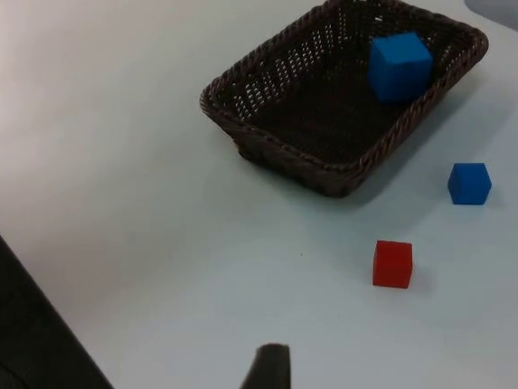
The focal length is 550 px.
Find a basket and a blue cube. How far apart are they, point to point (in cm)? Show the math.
Basket: at (289, 155), depth: about 48.4 cm
Blue cube: at (400, 64), depth: about 57.7 cm
Gap in the image plane: about 15.8 cm
Depth gap = 57.7 - 48.4 = 9.3 cm
Straight-line distance = sqrt(gap in the image plane^2 + depth gap^2) = sqrt(15.8^2 + 9.3^2) = 18.3 cm
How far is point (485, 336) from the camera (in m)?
0.44
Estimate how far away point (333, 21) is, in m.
0.66
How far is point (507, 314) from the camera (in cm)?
45.2
